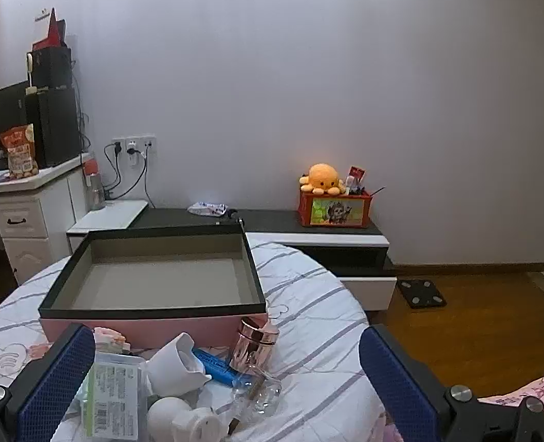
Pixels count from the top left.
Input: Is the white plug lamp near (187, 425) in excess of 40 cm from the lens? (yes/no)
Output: no
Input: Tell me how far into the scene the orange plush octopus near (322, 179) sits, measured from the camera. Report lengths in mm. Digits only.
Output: 1411
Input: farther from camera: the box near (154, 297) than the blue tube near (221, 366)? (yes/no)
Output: yes
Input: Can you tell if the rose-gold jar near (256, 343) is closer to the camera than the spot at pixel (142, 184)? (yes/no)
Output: yes
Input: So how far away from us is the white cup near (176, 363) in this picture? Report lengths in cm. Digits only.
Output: 25.6
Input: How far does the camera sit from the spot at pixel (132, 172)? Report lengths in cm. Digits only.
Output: 153.5
